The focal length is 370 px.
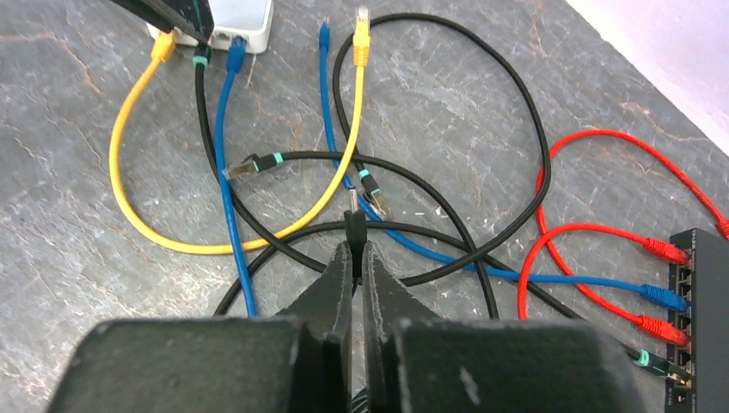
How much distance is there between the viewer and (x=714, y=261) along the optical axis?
0.313m

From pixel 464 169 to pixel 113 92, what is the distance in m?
0.308

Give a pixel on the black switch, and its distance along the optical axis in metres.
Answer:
[701, 267], 0.309 metres

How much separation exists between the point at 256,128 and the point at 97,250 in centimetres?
14.8

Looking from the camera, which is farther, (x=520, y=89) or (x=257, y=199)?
(x=520, y=89)

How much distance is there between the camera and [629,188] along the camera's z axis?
14.22 inches

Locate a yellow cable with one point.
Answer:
(358, 95)

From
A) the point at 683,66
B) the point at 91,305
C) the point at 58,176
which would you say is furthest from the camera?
the point at 683,66

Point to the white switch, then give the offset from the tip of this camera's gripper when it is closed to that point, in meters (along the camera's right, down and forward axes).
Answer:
(245,21), offset (-0.104, -0.183, 0.180)

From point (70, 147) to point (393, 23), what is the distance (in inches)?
12.53

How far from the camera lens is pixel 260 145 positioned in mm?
311

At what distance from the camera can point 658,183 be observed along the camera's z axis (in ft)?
1.212

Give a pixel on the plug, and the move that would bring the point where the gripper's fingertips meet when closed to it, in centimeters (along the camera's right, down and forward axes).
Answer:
(351, 217), offset (-0.3, -1.4, -1.3)

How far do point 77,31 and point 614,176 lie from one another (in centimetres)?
51.6

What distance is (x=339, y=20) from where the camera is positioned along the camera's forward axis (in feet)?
1.260

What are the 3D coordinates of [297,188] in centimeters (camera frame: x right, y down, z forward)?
(-5.3, -1.5, 30.1)

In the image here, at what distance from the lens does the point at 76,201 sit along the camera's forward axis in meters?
0.267

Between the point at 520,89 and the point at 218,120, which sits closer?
the point at 218,120

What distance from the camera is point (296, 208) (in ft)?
0.965

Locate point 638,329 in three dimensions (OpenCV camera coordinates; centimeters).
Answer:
(22.7, 10.0, 30.2)

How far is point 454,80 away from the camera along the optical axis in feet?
1.239
